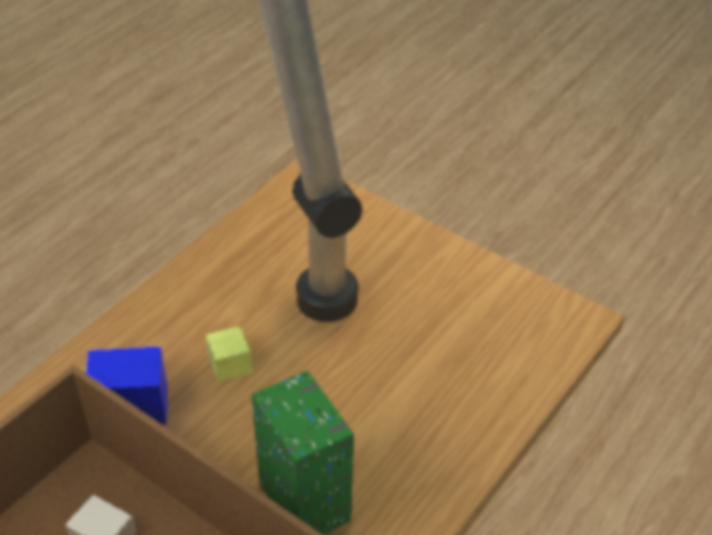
> For this image, determine the depth of the box seen at (134, 377).
roughly 116.6 centimeters
> Is it more than 60 centimeters from the camera to the block seen at (100, 528)? Return a boolean.
true
> How far is the point at (4, 251) from where the picture was taken?
roughly 274.6 centimeters
> Depth of the point at (117, 373) from the viewer?
roughly 116.9 centimeters
